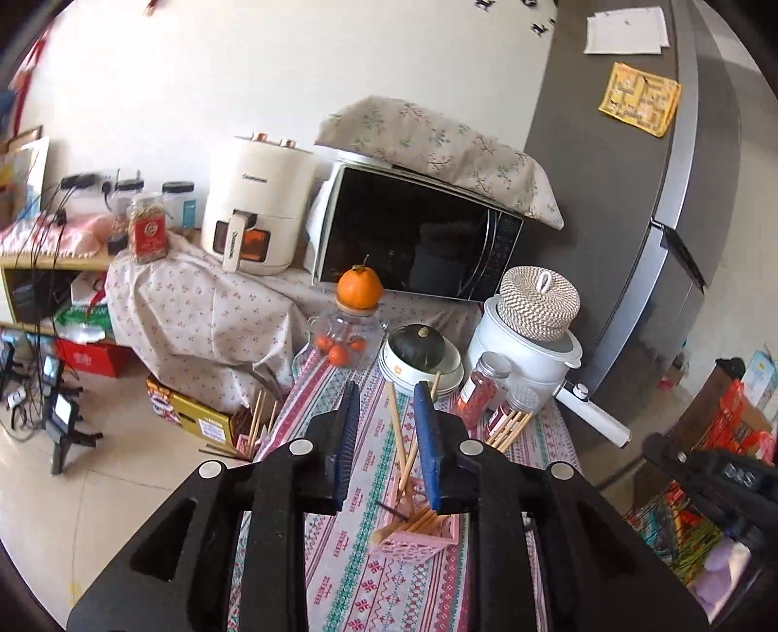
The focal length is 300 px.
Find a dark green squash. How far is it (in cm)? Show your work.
Location: (419, 345)
Endpoints: (394, 330), (442, 359)
Apparent size = sqrt((442 - 394)**2 + (359 - 330)**2) = 56 px
Real size ~ 10.8 cm
Depth = focal length * real size / apparent size = 300 * 10.8 / 56 = 57.9 cm
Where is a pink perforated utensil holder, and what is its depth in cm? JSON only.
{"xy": [406, 547], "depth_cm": 26.0}
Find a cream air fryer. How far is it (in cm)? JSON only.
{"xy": [260, 181], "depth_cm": 52.3}
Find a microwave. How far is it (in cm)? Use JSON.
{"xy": [431, 237], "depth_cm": 63.3}
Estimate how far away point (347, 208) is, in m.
0.545
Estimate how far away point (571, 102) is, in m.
0.636
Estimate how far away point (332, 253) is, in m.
0.586
